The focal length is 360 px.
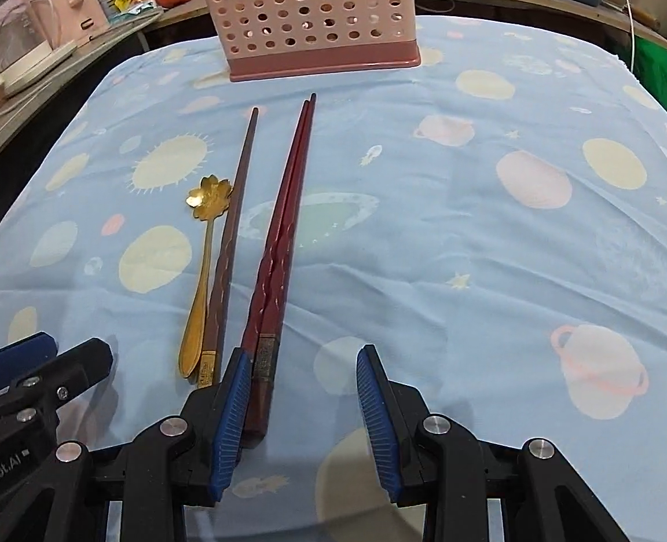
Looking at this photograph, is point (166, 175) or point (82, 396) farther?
point (166, 175)

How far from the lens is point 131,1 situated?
603 millimetres

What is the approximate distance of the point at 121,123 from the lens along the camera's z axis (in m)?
0.303

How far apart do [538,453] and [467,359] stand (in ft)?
0.201

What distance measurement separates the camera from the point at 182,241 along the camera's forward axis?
0.183m

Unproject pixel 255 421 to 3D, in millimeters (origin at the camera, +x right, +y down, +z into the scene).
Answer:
(-27, 54, 119)

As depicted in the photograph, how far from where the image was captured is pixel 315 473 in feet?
0.357

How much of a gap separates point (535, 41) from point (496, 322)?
0.385m

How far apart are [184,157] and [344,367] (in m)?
0.192

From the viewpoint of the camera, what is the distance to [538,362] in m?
0.120

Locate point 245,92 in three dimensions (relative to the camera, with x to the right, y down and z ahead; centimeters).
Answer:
(-7.5, -15.8, 28.3)

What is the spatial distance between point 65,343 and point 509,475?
0.673 feet

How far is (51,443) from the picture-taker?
75 mm

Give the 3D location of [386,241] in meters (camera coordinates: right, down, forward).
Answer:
(0.024, -0.013, 0.163)

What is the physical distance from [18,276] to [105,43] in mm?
461

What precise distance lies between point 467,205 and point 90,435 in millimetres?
212

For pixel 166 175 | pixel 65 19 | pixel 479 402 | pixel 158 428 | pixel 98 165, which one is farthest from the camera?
pixel 65 19

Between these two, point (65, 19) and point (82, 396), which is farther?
point (65, 19)

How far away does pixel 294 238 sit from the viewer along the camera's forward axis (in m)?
0.172

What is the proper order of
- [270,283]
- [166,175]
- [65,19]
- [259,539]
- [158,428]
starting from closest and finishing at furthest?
[158,428] → [259,539] → [270,283] → [166,175] → [65,19]

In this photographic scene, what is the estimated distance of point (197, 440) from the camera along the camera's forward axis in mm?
73

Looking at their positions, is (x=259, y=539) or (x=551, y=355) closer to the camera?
(x=259, y=539)

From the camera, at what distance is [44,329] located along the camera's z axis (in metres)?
0.159
